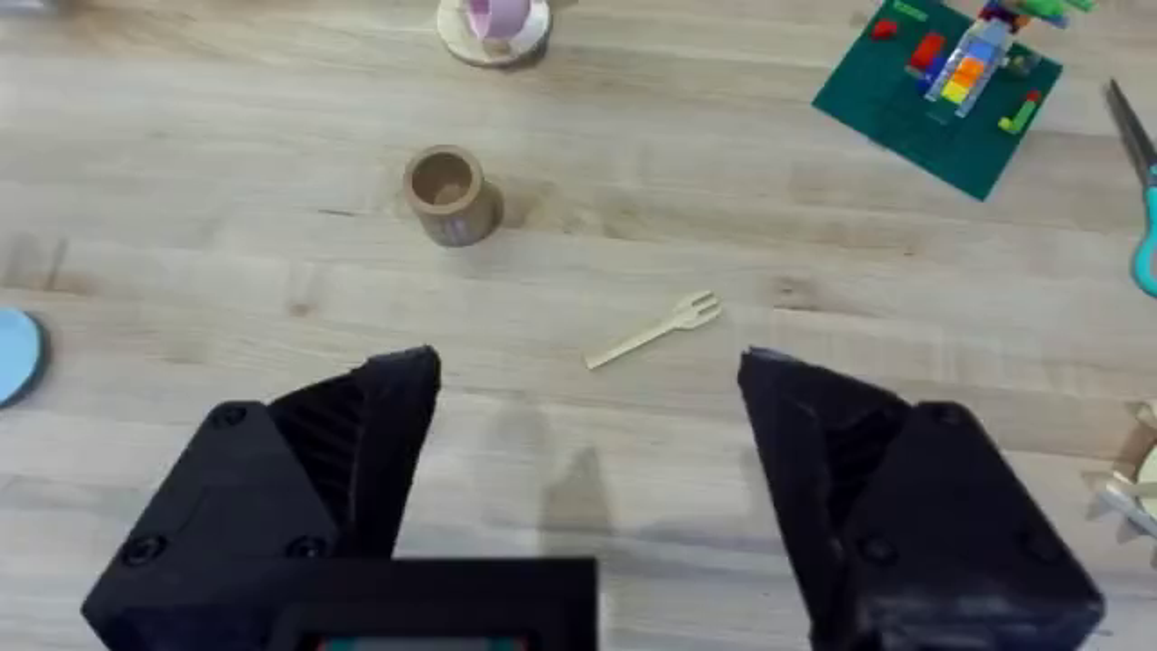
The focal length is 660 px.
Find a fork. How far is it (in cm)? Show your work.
Location: (655, 333)
Opposite edges: (586, 365), (718, 298)
Span in the image = √((718 - 586)² + (365 - 298)²) = 148 px
Actual span ≈ 11.3 cm
Distance from the camera = focal length · actual span / span in the image = 660 · 11.3 / 148 = 50.4 cm
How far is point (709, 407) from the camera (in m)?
0.483
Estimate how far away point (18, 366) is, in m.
0.487
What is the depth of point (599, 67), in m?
0.576
